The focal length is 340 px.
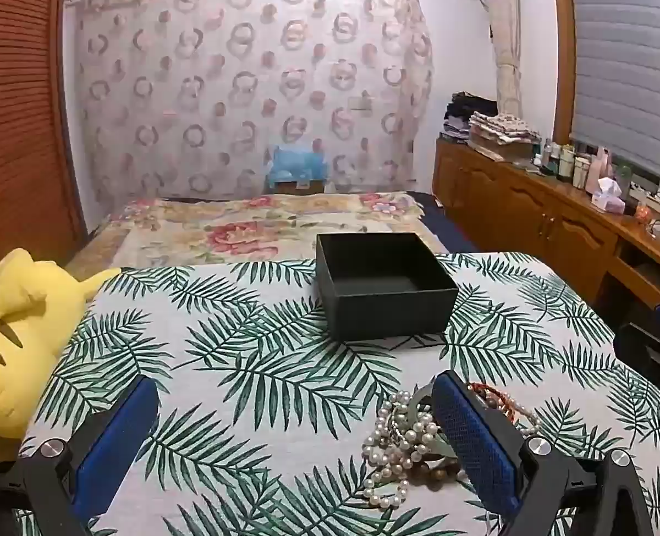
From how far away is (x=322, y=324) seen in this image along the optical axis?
35.7 centimetres

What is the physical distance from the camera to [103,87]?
158.2 cm

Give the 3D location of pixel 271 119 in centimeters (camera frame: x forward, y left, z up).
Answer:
(198.6, 35.4, 94.9)

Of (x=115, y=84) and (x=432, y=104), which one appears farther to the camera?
(x=432, y=104)

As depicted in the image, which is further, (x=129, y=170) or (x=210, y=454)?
(x=129, y=170)

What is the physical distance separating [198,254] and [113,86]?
1.550 metres

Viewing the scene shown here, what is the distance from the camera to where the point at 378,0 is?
167.9 centimetres

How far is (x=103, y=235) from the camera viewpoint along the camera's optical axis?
1.083m

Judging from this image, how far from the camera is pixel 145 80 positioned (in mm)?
1646

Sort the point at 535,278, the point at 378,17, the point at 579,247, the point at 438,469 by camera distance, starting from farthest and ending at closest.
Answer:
1. the point at 378,17
2. the point at 579,247
3. the point at 535,278
4. the point at 438,469

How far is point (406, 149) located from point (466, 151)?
1.434 feet

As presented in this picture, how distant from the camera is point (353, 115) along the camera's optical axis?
2.056m

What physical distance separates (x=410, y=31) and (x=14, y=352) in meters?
2.494

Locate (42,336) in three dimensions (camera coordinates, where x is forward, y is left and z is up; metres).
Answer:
(0.454, 0.535, -0.124)

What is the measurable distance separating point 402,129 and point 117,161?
6.329 feet

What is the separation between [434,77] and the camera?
2.003 metres

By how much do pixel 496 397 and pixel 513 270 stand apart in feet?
1.005

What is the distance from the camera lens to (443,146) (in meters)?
2.171

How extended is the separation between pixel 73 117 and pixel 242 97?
117.8 cm

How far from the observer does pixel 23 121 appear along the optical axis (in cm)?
67.2

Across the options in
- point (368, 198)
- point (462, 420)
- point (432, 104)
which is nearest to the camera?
point (462, 420)

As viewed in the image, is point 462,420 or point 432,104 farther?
point 432,104

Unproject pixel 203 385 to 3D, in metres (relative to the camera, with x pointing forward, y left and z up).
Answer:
(0.271, 0.111, -0.104)
